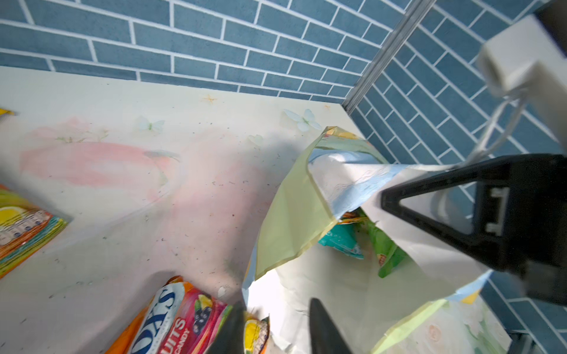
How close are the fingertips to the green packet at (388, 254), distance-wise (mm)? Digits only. 241
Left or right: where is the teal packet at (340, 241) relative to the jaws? right
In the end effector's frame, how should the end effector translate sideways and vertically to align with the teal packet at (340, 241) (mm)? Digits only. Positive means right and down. (100, 108)
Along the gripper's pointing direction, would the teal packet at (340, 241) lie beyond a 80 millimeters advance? yes
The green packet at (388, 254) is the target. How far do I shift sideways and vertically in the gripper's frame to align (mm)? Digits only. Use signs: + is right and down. (159, 107)
